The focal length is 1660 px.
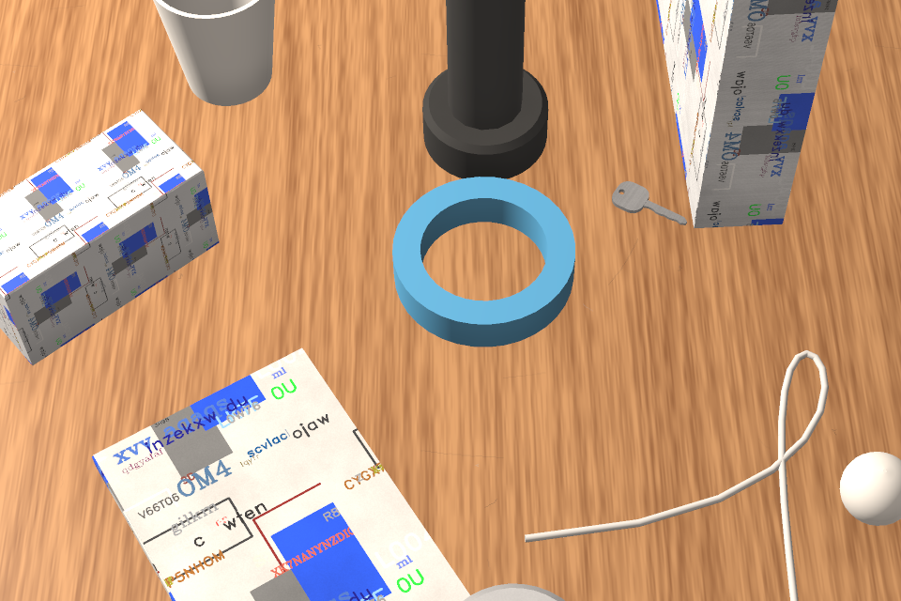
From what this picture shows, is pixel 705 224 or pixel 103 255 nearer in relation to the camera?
pixel 103 255

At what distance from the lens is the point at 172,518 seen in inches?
35.51

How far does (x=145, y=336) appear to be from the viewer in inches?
38.71

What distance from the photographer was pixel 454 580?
0.879 metres

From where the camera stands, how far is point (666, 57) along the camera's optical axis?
3.599 ft

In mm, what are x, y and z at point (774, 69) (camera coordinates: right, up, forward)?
(177, 126, 906)

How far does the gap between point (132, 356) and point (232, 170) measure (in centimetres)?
14.8

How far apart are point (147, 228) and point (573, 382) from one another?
263 millimetres

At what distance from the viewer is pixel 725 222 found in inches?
40.07

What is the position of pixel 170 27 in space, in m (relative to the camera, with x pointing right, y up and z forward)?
(-0.174, 0.169, 1.027)

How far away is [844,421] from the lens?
37.14 inches

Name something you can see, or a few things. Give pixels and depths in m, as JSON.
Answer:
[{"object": "box", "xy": [98, 233], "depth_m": 0.938}]

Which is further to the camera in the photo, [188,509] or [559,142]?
[559,142]

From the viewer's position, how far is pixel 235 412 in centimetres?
93.9

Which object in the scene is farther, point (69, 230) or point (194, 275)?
point (194, 275)

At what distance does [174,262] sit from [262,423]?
0.129m

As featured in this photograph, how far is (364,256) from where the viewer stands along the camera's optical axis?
39.93 inches

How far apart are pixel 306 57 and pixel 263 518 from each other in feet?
1.145
